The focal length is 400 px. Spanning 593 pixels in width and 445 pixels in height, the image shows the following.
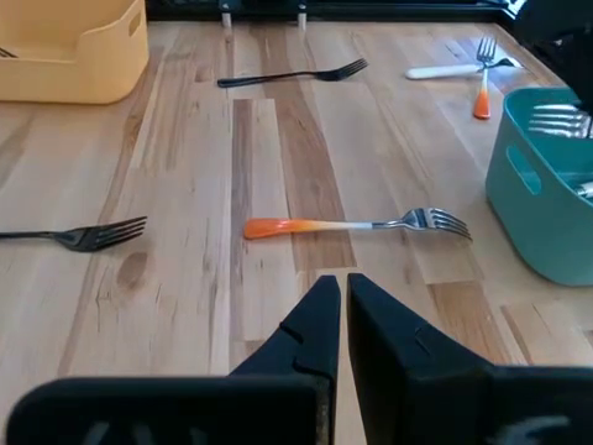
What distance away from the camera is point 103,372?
22.4 centimetres

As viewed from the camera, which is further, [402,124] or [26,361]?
[402,124]

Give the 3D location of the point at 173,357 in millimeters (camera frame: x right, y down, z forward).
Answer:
(-71, 78, 231)

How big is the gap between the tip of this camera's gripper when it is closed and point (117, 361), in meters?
0.176

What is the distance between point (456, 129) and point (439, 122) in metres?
0.019

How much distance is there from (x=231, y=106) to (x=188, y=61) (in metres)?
0.122

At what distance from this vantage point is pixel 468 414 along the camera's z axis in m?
0.041

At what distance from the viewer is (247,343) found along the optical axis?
23.9 centimetres

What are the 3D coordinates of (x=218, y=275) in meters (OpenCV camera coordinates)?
(-0.053, 0.036, 0.273)

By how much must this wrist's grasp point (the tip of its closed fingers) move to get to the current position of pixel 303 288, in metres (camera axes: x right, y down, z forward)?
(-0.008, 0.025, 0.158)

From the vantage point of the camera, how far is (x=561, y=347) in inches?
9.58

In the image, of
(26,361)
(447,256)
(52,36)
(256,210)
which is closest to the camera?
(26,361)

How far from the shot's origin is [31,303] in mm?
252

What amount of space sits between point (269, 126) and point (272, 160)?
5.3cm

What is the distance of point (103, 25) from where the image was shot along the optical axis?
18.67 inches

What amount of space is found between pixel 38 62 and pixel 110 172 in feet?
0.436

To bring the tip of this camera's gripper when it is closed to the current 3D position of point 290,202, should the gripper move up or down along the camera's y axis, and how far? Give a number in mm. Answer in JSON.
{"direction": "up", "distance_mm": 35}

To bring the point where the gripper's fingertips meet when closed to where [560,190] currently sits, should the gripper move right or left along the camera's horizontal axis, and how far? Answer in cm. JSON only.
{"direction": "right", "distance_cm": 14.1}

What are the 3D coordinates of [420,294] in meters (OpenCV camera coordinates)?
(0.083, 0.049, 0.267)

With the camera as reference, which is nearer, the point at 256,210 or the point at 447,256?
the point at 447,256

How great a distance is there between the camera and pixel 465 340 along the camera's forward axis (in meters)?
0.245

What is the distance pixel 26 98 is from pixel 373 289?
0.442 metres

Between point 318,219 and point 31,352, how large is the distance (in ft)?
0.667

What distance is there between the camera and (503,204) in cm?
29.5

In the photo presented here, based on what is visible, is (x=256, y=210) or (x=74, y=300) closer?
(x=74, y=300)

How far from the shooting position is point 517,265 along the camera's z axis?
0.287 m

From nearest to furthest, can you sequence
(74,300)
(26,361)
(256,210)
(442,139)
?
(26,361), (74,300), (256,210), (442,139)
